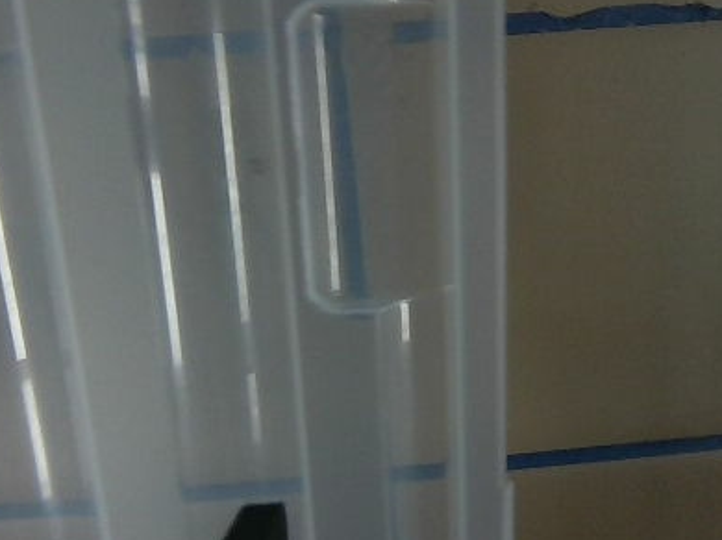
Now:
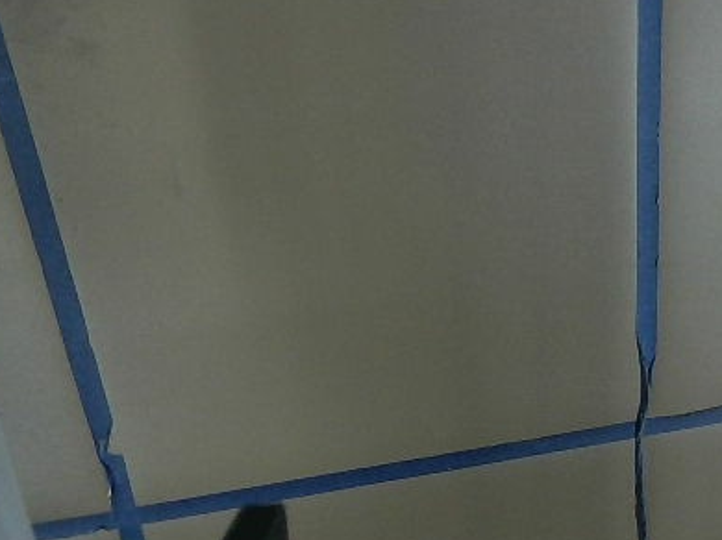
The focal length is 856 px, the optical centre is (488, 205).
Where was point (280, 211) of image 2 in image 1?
[525, 230]
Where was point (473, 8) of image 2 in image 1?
[687, 78]
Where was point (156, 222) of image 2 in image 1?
[432, 234]
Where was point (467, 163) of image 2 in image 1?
[672, 199]
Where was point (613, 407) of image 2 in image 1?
out of view
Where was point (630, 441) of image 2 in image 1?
out of view
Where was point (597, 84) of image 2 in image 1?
out of view
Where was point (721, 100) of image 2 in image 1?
out of view
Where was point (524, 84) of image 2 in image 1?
out of view
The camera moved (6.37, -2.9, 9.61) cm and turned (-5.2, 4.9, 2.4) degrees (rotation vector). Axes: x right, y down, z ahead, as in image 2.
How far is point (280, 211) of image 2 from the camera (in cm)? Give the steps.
In image 1: (525, 230)
Lens distortion: small
Without the rotation = (525, 230) rotated by (5.2, -4.9, -2.4) degrees = (451, 152)
Parallax in x = 451 - 280 = 171 px
Pixels from centre = 451 - 488 = -37 px
Depth = (focal length * move right - pixels from centre * move ahead) / parallax = (856 * 6.37 - (-37) * 9.61) / 171 = (5452.72 - (-355.57)) / 171 = 5808.29 / 171 = 34.0 cm
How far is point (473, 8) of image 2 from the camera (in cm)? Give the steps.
In image 1: (687, 78)
Lens distortion: small
Without the rotation = (687, 78) rotated by (5.2, -4.9, -2.4) degrees = (607, -7)
Parallax in x = 607 - 473 = 134 px
Pixels from centre = 607 - 488 = 119 px
Depth = (focal length * move right - pixels from centre * move ahead) / parallax = (856 * 6.37 - 119 * 9.61) / 134 = (5452.72 - 1143.59) / 134 = 4309.13 / 134 = 32.2 cm
